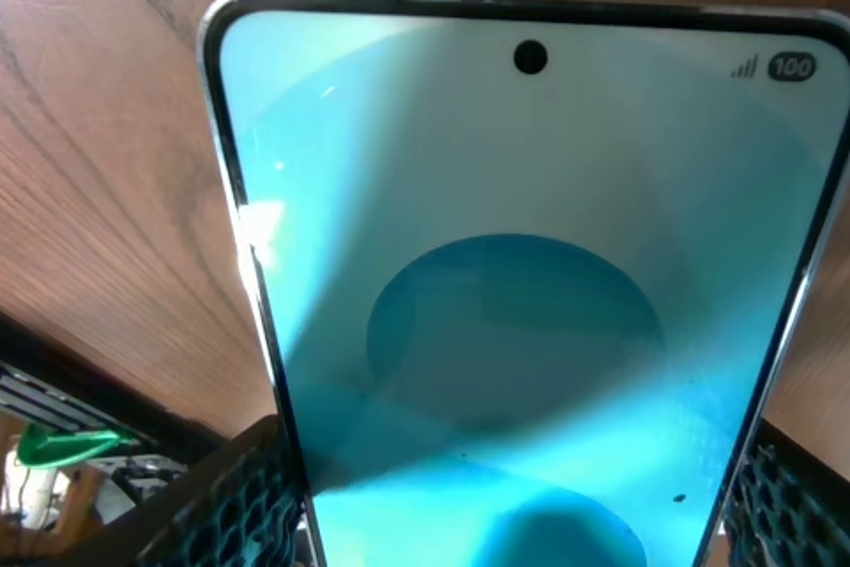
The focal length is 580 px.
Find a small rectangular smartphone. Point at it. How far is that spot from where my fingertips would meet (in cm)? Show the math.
Where the fingertips would meet: pixel (498, 453), depth ≈ 9.5 cm
Small rectangular smartphone: pixel (532, 175), depth ≈ 6.7 cm
Ahead = object depth − fingertip depth = 6.7 − 9.5 = -2.8 cm
Right of the fingertips ≈ 0.4 cm
Down from the fingertips ≈ -4.2 cm
Distance = √(ahead² + right² + down²) = √((-2.8)² + 0.4² + (-4.2)²) = 5.1 cm
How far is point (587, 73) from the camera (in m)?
0.061
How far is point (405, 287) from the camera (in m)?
0.076
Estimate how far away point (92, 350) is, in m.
0.347
